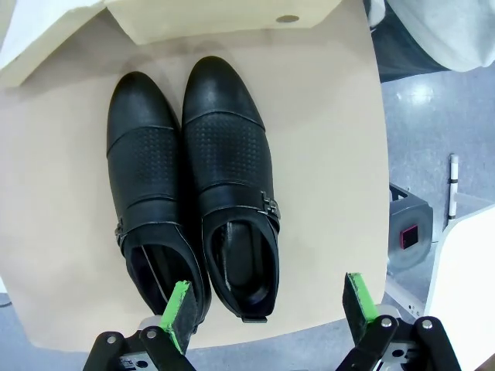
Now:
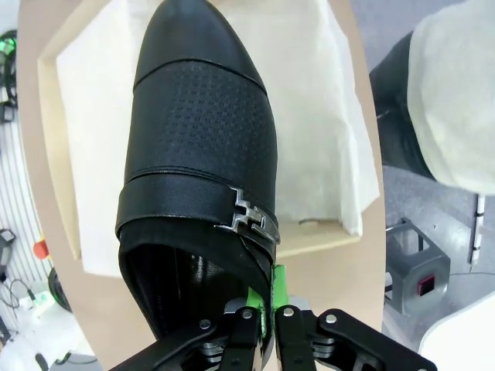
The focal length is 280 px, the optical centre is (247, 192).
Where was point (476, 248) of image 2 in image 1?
[451, 217]
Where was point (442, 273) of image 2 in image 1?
[425, 225]
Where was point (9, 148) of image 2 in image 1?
out of view
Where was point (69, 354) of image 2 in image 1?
out of view
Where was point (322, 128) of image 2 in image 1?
out of view
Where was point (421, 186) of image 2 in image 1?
[393, 144]
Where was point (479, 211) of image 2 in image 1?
[453, 177]
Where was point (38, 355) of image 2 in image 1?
out of view
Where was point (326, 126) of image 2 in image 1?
out of view
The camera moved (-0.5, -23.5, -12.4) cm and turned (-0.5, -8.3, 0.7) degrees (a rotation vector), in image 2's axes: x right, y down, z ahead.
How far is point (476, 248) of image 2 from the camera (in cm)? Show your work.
Same point in image 1: (451, 217)
Lens distortion: too large to triangulate
Depth by eye ≈ 133.8 cm
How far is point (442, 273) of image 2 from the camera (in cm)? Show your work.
Same point in image 1: (425, 225)
Lens distortion: too large to triangulate
Depth by eye ≈ 95.1 cm
